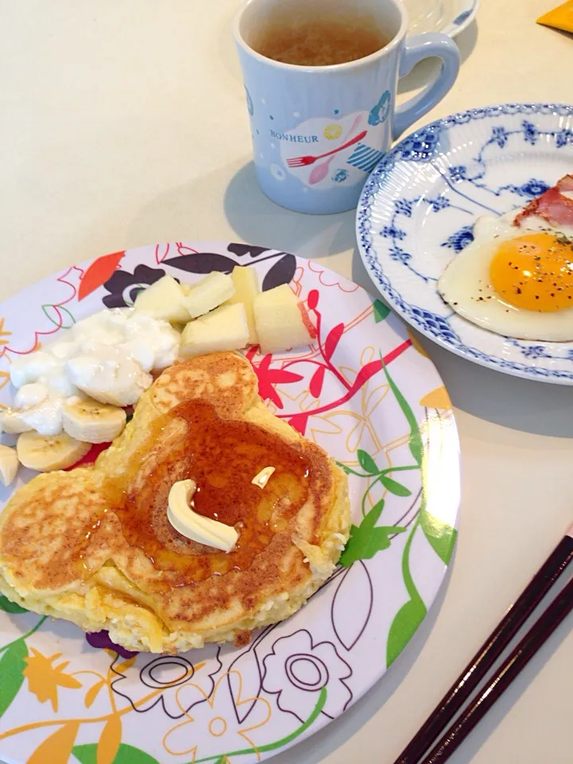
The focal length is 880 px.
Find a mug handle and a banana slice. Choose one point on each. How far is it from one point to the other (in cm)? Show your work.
Mug handle: pixel (435, 87), depth ≈ 43.3 cm
Banana slice: pixel (49, 451), depth ≈ 38.2 cm
Gap in the image plane ≈ 24.8 cm
Depth gap = 43.3 - 38.2 = 5.1 cm
Distance = √(gap in the image plane² + depth gap²) = √(24.8² + 5.1²) = 25.3 cm
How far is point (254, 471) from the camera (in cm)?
36.0
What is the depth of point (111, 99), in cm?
55.0
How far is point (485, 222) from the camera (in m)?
0.428
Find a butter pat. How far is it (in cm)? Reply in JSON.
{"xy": [196, 520], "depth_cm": 34.1}
